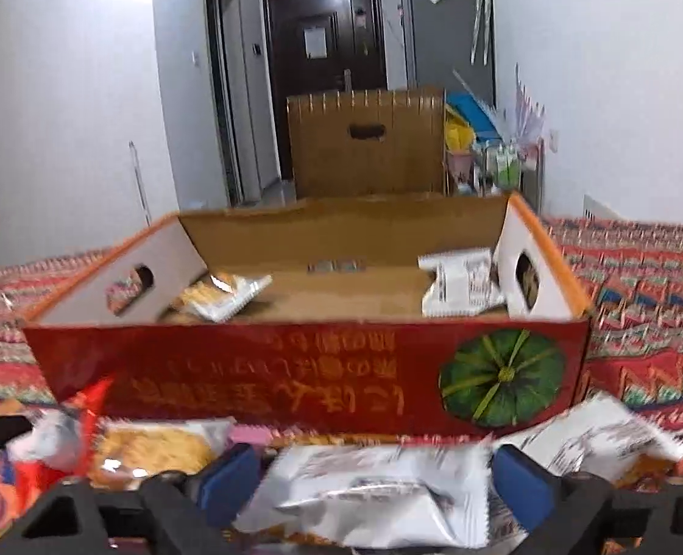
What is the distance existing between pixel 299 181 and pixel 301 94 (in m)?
3.710

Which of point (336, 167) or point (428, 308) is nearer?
point (428, 308)

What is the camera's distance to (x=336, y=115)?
1.099 meters

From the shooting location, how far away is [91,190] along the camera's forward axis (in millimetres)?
2697

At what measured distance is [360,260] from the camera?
1.380 ft

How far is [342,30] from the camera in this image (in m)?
4.138

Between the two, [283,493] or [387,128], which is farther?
[387,128]

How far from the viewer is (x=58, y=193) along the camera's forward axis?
2717 millimetres

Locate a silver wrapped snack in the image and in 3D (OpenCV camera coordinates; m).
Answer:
(376, 498), at (0.010, 0.068, 0.129)

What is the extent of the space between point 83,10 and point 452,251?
308.2 cm

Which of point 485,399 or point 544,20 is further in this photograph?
point 544,20

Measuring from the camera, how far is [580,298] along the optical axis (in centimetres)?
18.7

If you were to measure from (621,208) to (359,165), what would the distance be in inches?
28.18

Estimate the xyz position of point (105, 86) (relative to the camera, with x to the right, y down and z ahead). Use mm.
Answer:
(-1498, -1251, 2413)

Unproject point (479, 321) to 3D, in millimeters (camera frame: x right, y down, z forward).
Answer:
(57, 18, 182)

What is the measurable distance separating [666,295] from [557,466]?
0.861 ft

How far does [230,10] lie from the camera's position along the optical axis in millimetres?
3531

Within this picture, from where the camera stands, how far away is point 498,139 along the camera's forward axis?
7.179 ft
